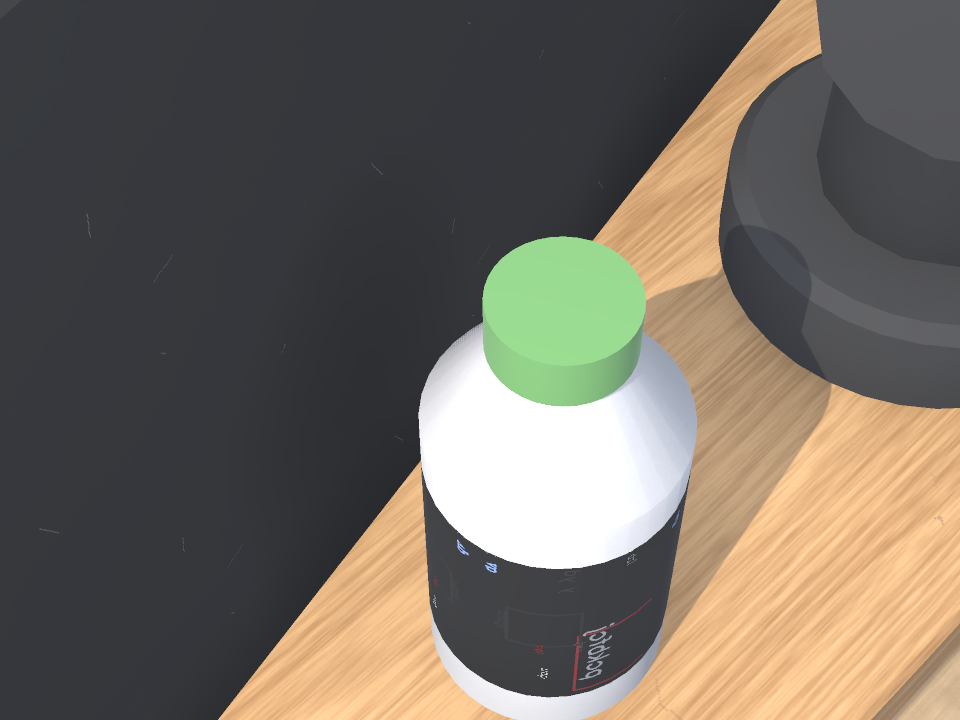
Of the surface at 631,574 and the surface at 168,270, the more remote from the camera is the surface at 631,574.
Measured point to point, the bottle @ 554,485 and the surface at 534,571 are 2.5 cm apart.
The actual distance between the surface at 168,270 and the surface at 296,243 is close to 4.1 cm.
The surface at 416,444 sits 43.2 cm from the camera.
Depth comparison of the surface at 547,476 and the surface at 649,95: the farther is the surface at 649,95.
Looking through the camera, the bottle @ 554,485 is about 32.3 cm away.
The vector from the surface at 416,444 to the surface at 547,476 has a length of 11.4 cm.
